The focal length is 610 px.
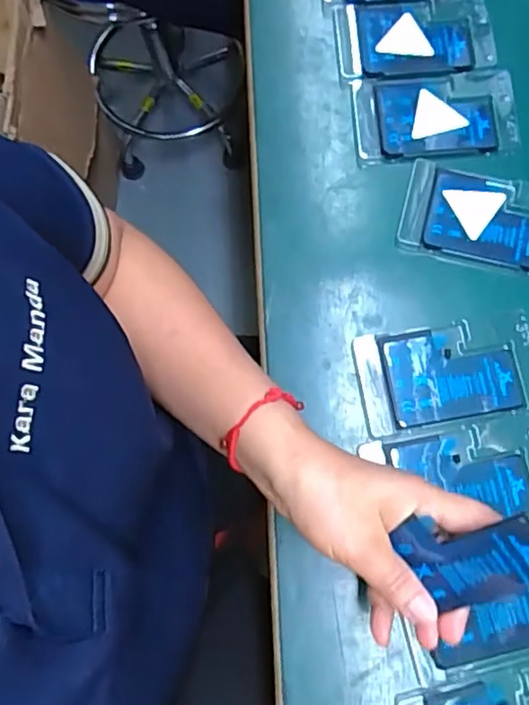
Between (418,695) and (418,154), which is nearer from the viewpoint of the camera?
(418,695)

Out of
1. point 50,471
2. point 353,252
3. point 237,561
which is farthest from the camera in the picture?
point 237,561

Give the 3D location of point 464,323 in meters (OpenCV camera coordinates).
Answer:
(0.144, -0.021, 0.429)

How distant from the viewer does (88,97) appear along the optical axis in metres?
1.02

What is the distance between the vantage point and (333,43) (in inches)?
19.71

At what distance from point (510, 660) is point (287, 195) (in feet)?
1.19

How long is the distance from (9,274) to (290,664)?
29.6cm

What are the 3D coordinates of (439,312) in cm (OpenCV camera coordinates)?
(12.7, -2.9, 43.6)

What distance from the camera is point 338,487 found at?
0.32m

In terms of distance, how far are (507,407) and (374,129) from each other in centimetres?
23.6

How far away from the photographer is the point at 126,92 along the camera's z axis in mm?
1302

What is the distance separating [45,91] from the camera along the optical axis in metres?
0.92

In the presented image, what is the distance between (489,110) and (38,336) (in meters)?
0.39

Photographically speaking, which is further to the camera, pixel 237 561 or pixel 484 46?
pixel 237 561

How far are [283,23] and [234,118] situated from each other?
27.62 inches

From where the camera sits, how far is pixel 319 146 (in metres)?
0.49

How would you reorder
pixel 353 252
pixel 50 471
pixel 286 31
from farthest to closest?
pixel 286 31
pixel 353 252
pixel 50 471

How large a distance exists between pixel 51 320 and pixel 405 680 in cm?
31.0

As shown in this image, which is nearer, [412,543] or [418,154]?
[412,543]

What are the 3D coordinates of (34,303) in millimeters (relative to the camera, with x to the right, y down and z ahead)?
(-96, -21, 266)

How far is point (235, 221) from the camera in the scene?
51.80 inches

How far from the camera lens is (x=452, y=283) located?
442 millimetres

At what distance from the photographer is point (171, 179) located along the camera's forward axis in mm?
1312
